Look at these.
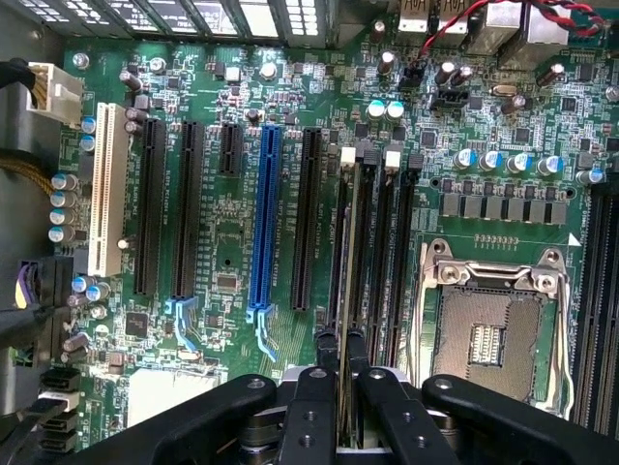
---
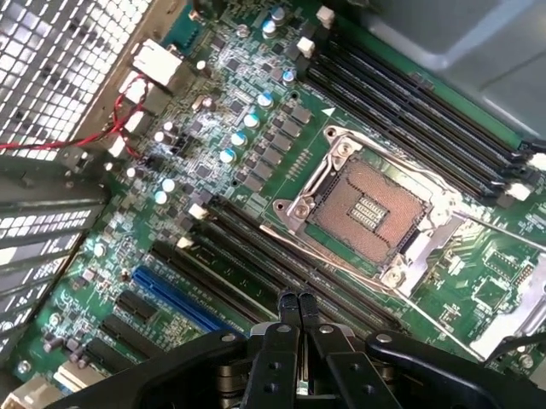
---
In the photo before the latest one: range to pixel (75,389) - 8.1 inches
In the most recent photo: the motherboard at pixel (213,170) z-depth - 8.5 inches
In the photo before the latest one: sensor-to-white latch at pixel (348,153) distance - 6.9 inches
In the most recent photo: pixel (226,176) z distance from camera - 8.4 inches
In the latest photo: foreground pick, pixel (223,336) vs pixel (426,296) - pixel (223,336)
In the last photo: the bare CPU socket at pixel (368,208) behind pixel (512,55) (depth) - 2.2 inches
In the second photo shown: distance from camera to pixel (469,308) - 8.2 inches
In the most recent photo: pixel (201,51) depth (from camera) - 8.3 inches
